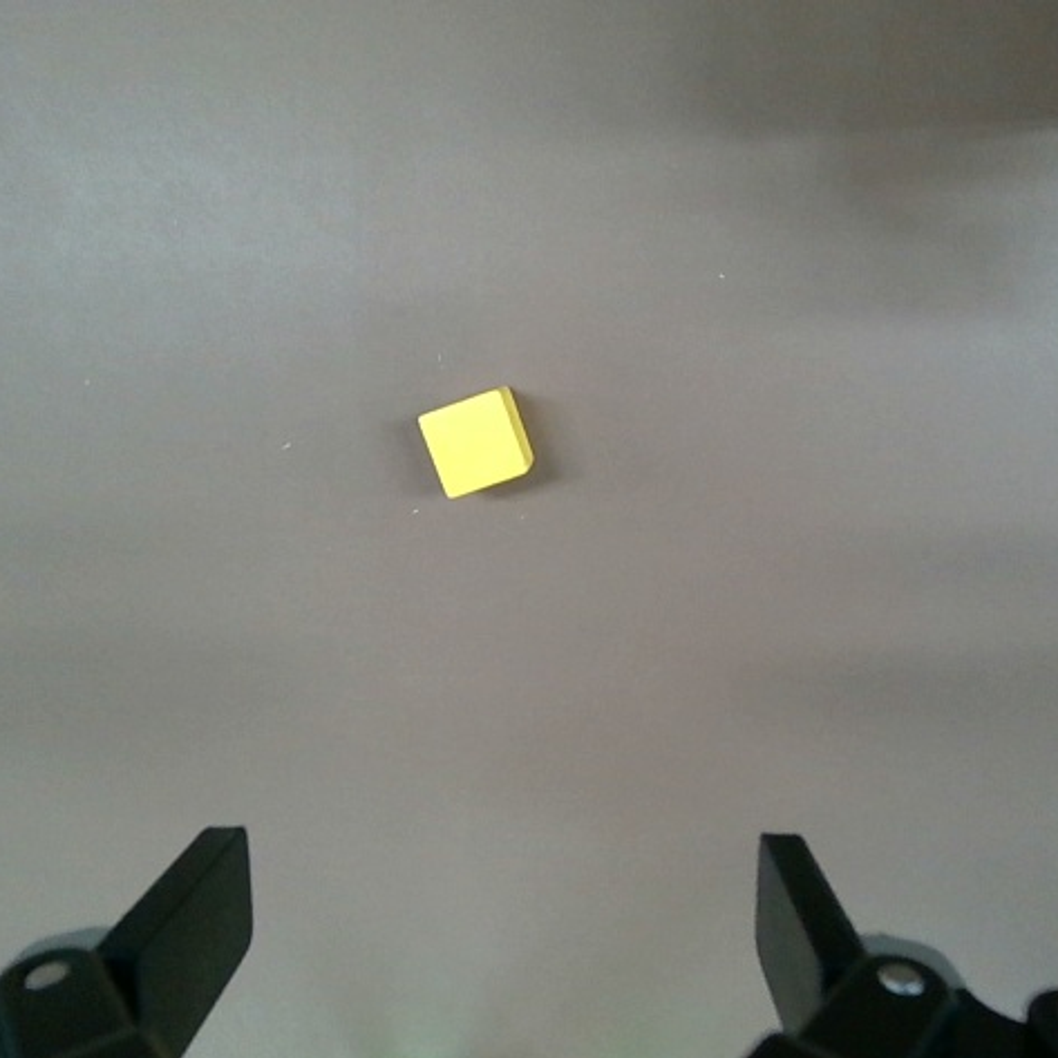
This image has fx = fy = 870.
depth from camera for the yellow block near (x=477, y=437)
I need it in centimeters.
47.7 cm
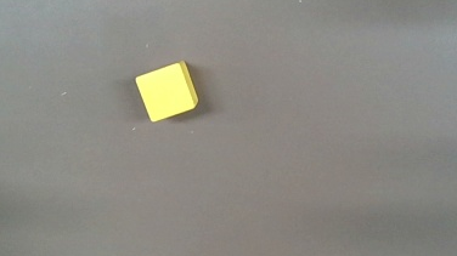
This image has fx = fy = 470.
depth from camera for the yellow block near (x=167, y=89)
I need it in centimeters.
47.8 cm
